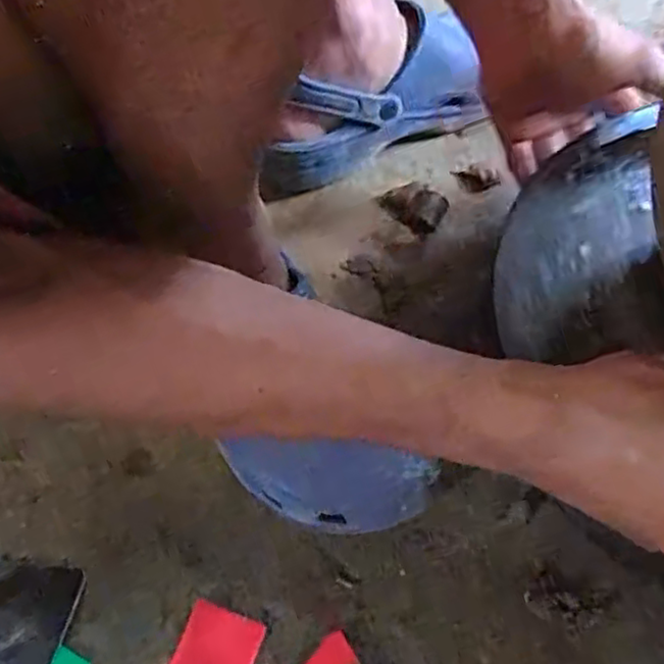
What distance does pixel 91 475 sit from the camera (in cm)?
44.0

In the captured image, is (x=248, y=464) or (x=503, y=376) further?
(x=248, y=464)

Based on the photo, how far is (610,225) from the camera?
16.60 inches

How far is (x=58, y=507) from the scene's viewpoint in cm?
43.0

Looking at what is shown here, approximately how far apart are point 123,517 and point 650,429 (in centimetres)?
31.6

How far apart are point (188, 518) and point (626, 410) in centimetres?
27.6

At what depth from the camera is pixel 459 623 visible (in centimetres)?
38.7

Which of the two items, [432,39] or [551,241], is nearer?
[551,241]

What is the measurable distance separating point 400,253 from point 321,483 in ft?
0.721

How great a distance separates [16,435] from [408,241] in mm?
317

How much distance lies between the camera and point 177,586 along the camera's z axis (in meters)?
0.399

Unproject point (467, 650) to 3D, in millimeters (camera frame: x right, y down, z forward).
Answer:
(79, 185, 378)

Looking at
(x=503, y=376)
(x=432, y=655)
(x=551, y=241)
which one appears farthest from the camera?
(x=551, y=241)

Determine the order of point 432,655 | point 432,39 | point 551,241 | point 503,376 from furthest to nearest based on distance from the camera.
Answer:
point 432,39, point 551,241, point 432,655, point 503,376

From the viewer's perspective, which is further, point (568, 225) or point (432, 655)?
point (568, 225)

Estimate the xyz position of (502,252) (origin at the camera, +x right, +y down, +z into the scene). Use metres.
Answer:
(0.101, -0.046, 0.412)

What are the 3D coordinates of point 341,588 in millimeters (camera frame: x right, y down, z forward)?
(6, 154, 396)

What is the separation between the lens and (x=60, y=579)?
406mm

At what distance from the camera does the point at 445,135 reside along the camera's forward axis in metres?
0.595

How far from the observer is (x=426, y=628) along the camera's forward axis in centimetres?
38.5

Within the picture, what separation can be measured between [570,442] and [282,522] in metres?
0.213

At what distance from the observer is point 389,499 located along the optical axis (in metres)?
0.382

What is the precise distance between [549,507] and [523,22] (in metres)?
0.288
